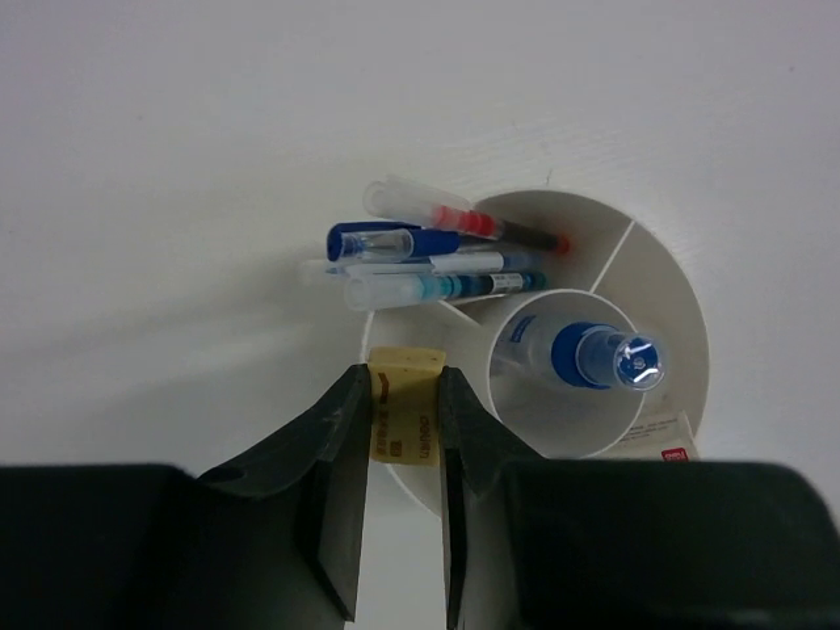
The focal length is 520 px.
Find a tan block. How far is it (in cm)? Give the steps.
Pixel: (404, 394)
Endpoints: (400, 463), (406, 348)
Apparent span = √((406 − 400)² + (463 − 348)²) = 115 px
True span ≈ 3.3 cm
Depth = focal length × true span ÷ apparent span = 520 × 3.3 ÷ 115 = 14.9 cm
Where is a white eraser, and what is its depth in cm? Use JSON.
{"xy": [663, 440], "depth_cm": 20.3}
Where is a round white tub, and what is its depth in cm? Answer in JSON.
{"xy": [670, 295], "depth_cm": 21.6}
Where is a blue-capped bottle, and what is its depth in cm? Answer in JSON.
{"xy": [597, 357], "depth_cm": 15.8}
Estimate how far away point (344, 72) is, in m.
0.29
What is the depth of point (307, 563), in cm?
7.2
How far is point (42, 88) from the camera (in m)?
0.27
